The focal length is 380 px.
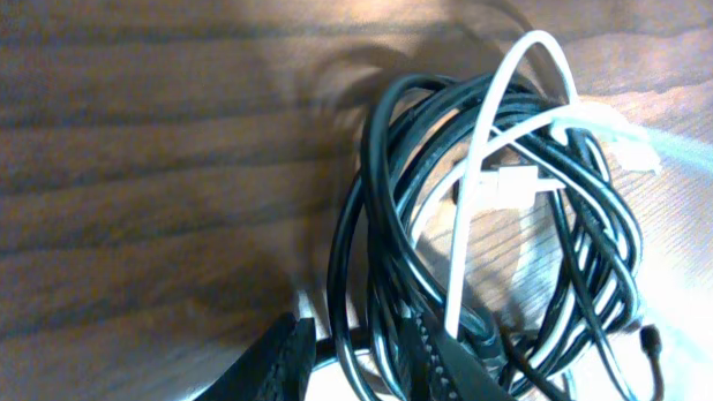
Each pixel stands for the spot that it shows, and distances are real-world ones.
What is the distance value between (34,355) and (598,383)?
0.243m

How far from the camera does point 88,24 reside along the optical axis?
6.3 centimetres

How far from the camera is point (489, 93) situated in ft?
0.315

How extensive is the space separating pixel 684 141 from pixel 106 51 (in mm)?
286

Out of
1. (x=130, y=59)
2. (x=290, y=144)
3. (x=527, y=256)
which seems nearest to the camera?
(x=130, y=59)

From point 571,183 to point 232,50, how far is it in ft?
0.355

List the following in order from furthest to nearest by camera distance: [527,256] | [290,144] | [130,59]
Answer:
[527,256] → [290,144] → [130,59]

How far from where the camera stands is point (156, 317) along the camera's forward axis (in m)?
0.079

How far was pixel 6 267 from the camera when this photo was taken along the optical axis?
6.3 centimetres

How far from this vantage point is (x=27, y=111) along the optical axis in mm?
61

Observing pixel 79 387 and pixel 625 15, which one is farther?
pixel 625 15

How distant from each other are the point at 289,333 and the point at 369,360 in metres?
0.036

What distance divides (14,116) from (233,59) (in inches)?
1.50

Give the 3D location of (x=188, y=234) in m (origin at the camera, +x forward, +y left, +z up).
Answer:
(0.079, 0.036, -0.007)

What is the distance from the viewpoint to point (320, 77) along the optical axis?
8.8cm

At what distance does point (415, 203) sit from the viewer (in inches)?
3.87

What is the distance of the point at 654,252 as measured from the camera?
9.13 inches

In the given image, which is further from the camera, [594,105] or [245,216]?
[594,105]

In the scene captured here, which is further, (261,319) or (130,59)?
(261,319)

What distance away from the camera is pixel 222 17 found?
7.4 cm

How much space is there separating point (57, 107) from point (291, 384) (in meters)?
0.071

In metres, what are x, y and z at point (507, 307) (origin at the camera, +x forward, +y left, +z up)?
(0.148, -0.060, -0.042)

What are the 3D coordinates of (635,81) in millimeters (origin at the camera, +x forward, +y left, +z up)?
(173, -130, 56)
